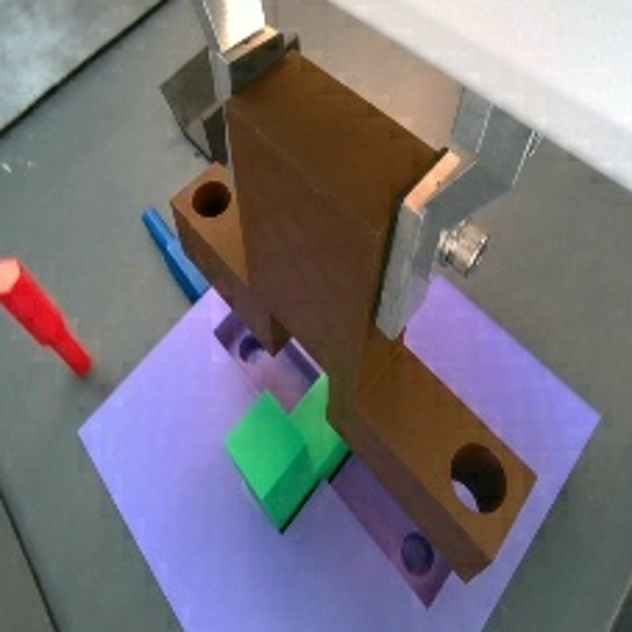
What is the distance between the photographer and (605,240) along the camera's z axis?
0.371m

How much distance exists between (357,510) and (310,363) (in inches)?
2.99

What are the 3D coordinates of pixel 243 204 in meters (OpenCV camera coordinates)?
(-0.028, -0.033, 0.170)

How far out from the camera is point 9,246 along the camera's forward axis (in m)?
0.416

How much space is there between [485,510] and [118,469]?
21.1cm

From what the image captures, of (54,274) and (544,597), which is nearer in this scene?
(544,597)

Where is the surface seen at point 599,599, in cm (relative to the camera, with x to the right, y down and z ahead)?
(17.2, 13.0, 27.1)

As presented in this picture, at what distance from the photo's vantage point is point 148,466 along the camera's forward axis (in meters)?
0.265

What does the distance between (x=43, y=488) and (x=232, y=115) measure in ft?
0.957

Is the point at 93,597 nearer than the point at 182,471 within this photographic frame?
No

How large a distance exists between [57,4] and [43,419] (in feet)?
1.255

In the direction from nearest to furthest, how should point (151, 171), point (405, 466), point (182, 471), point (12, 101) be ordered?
point (405, 466) → point (182, 471) → point (151, 171) → point (12, 101)

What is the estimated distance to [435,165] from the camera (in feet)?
0.391

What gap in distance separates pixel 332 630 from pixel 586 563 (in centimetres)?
16.9

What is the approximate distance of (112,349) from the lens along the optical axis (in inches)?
14.28

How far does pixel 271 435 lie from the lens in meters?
0.213

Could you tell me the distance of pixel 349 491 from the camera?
0.274m

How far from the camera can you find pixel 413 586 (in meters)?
0.251

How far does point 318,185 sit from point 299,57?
49mm

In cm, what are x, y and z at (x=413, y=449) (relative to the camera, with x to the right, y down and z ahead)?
(3.8, 4.0, 17.4)

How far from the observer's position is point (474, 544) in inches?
6.30

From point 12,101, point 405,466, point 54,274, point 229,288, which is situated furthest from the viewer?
point 12,101

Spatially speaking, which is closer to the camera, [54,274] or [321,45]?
[54,274]
